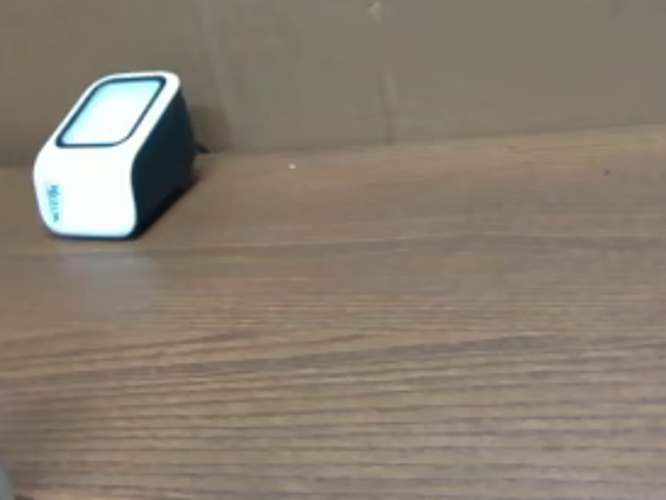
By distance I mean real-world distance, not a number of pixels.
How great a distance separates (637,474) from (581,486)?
0.074ft

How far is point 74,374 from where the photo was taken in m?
0.450

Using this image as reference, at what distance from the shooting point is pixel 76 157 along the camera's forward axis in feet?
1.882

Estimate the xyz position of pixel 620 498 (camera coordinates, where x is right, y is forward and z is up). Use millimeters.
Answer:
(111, 310, -95)

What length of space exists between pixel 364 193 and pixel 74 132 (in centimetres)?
22.4

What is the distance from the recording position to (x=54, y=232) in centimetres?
61.7

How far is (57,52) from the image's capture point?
2.292 feet

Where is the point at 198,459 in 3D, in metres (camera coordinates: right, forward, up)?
(-0.062, 0.373, -0.096)

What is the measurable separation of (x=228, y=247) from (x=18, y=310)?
0.466 ft

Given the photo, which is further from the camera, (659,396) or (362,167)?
(362,167)

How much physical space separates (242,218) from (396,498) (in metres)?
0.291

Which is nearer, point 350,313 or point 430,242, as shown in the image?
point 350,313

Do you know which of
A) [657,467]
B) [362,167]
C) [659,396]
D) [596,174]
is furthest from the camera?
[362,167]

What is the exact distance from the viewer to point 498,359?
392 mm

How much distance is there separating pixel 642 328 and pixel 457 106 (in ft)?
0.909

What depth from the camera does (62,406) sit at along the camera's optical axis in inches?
16.83

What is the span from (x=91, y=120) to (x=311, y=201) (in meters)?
0.182

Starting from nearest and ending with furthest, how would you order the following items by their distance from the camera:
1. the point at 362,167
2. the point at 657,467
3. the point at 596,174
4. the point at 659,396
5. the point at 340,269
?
the point at 657,467 → the point at 659,396 → the point at 340,269 → the point at 596,174 → the point at 362,167

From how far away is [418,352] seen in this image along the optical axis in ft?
1.342

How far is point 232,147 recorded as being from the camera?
69.8 cm

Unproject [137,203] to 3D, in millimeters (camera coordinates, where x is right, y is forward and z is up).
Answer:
(-140, 569, 34)

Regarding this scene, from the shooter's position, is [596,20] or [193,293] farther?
[596,20]

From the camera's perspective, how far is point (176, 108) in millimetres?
604
